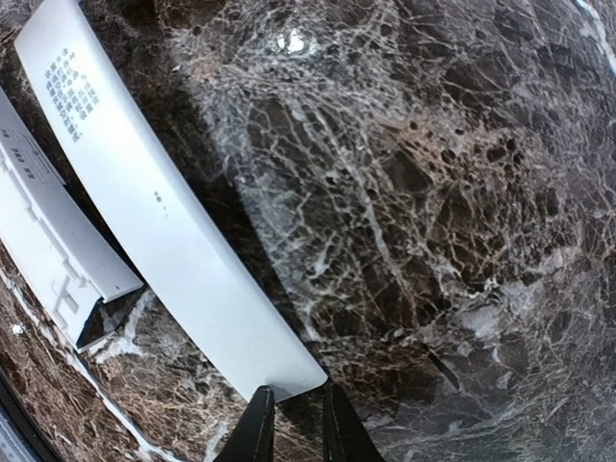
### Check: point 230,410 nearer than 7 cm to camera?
No

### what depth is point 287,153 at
8.7 cm

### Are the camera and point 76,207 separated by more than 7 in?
No

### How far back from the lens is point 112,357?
11.2 cm

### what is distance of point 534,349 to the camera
8.1 cm

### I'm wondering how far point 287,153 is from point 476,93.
5.5 cm

